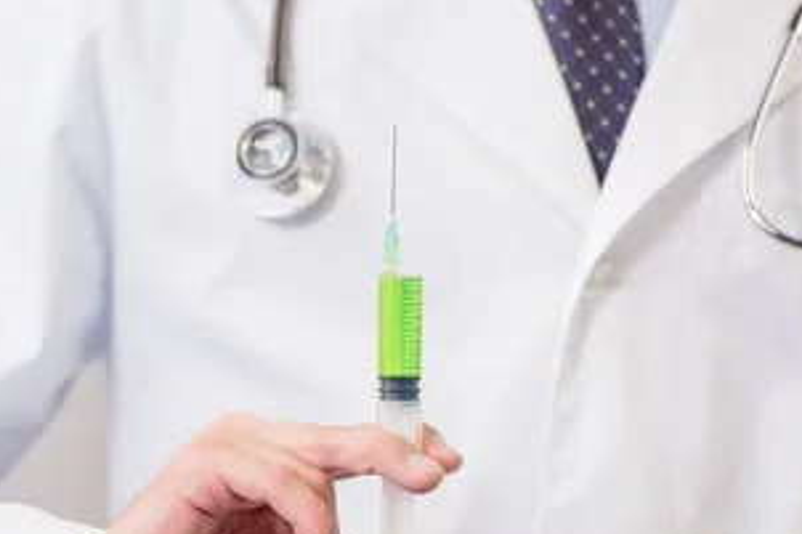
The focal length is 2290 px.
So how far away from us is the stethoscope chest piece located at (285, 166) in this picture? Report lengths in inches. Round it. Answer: 33 inches
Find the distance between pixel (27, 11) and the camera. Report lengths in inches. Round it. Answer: 36 inches
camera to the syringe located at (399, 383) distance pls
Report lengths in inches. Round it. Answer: 29 inches
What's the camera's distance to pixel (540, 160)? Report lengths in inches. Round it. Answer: 34 inches
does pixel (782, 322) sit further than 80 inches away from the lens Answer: nope
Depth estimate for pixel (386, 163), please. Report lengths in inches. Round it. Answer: 34 inches
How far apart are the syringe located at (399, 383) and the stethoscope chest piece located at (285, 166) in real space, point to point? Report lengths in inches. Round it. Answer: 6 inches
